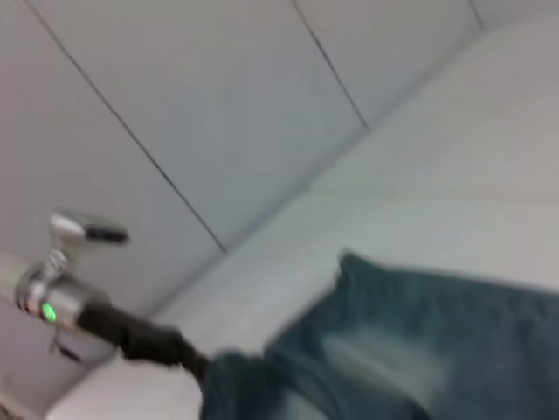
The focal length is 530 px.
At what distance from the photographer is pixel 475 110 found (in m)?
0.861

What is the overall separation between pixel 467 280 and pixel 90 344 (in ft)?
2.093

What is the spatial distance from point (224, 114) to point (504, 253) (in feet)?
1.888

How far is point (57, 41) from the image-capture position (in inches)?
31.99

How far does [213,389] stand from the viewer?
21.02 inches

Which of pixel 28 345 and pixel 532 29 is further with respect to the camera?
pixel 532 29

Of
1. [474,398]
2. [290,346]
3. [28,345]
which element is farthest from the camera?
[28,345]

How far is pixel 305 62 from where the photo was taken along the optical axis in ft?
3.306

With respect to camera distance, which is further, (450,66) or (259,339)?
(450,66)

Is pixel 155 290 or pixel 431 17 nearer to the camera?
pixel 155 290

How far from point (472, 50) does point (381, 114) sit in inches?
9.68

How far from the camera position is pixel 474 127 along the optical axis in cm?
80.6

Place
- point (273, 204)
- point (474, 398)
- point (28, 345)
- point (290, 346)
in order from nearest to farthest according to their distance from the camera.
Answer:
1. point (474, 398)
2. point (290, 346)
3. point (28, 345)
4. point (273, 204)

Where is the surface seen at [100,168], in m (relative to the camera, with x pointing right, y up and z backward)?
(-0.299, 0.069, -0.860)

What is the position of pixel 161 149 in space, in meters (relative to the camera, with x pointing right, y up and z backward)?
(-0.211, 0.106, -0.903)

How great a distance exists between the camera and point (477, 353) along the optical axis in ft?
1.406

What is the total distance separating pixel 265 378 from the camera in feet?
1.775

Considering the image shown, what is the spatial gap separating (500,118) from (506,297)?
0.404m

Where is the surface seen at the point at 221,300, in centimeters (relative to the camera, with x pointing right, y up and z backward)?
(-9.8, -13.8, -81.8)

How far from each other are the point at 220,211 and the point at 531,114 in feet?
1.734

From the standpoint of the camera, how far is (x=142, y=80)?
0.876 meters

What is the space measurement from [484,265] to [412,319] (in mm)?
90

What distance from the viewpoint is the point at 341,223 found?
0.795 m
